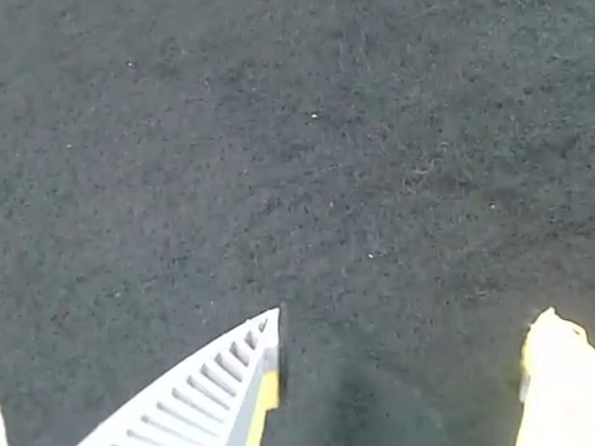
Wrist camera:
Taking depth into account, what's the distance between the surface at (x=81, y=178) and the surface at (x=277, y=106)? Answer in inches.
2.2 inches
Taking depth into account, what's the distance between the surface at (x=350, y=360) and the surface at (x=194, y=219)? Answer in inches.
2.1 inches
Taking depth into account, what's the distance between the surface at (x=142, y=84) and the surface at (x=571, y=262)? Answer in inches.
4.7 inches
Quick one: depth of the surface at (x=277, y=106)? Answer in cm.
15.8 centimetres
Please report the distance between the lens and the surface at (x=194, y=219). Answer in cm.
15.7 centimetres
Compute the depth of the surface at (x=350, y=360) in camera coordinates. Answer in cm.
14.5 centimetres
